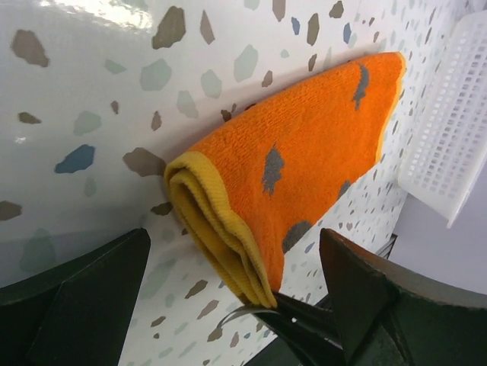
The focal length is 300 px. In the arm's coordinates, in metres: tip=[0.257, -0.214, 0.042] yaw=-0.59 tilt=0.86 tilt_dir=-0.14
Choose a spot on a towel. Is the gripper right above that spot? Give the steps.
Towel: pixel (254, 184)
Where the gripper would land: (232, 234)
Gap right in the image: about 0.032 m
Gap up in the image: about 0.009 m
Image right, in the arm's axes = (cos(yaw), sin(yaw)) = (cos(-0.59), sin(-0.59)) = (0.831, -0.556)
Image up, in the arm's axes = (-sin(yaw), cos(yaw)) = (0.556, 0.831)
Move = gap right * image right + gap up * image up = 0.032 * (0.831, -0.556) + 0.009 * (0.556, 0.831) = (0.032, -0.010) m
New position = tip + move = (0.257, -0.214) + (0.032, -0.010) = (0.289, -0.224) m
Distance to move = sqrt(0.032^2 + (-0.010)^2) = 0.034 m
Lined up (within 0.02 m)? 0.034 >= 0.02, so no
